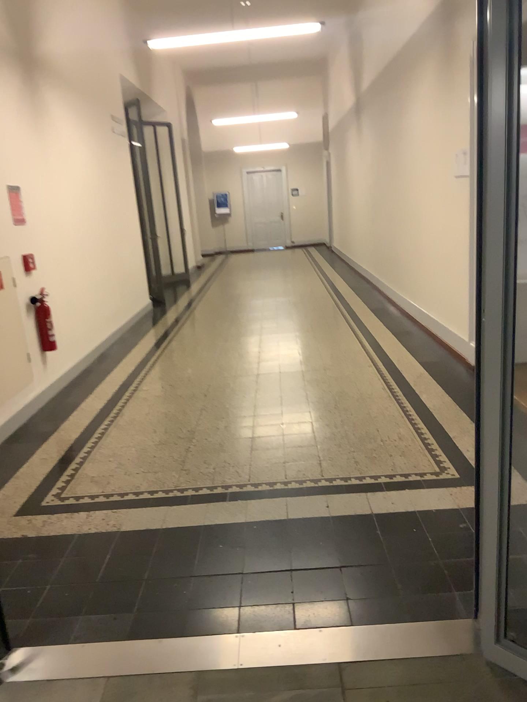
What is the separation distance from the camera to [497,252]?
5.18 ft

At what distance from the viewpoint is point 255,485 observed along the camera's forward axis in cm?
313

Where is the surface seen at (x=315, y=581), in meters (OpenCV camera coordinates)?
(0.21, 0.94, 2.31)

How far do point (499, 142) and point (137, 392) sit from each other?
3875 mm

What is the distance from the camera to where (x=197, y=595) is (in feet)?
7.48

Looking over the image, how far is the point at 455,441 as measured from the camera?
348 cm

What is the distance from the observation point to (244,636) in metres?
2.02

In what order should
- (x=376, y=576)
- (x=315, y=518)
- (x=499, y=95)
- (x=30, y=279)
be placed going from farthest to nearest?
(x=30, y=279)
(x=315, y=518)
(x=376, y=576)
(x=499, y=95)

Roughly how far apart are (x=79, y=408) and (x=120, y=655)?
2866 millimetres

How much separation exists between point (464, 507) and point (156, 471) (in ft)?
5.54

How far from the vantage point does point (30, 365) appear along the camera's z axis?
15.1 ft

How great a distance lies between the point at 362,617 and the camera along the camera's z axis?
6.82 feet

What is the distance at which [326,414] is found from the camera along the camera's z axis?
4.09 metres

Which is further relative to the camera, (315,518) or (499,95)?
(315,518)

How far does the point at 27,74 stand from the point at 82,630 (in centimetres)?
437

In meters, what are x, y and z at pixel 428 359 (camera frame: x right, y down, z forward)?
(1.42, 0.14, 4.98)

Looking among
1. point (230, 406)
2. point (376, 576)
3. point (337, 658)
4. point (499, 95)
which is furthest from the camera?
point (230, 406)

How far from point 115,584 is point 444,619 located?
1290 mm

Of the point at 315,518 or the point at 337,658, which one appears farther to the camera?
the point at 315,518

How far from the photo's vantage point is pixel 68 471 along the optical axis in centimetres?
348

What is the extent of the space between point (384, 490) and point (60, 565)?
5.17 ft

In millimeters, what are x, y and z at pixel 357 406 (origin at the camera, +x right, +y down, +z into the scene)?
(684, 453, 4223)

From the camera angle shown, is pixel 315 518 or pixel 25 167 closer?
pixel 315 518
